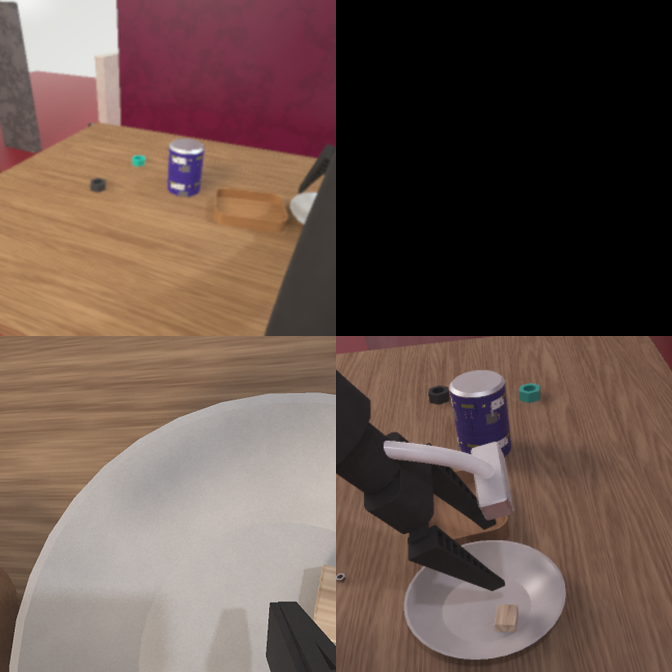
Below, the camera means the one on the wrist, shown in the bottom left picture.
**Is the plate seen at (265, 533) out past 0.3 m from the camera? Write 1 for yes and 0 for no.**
0

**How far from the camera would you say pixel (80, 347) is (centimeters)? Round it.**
About 19 cm.

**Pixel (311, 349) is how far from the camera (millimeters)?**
159 mm from the camera.

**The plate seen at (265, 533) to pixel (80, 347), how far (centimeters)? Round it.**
Best guess: 11 cm.

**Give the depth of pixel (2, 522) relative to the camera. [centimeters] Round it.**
Estimated at 18 cm.

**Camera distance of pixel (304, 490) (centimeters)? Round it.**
Roughly 14 cm.

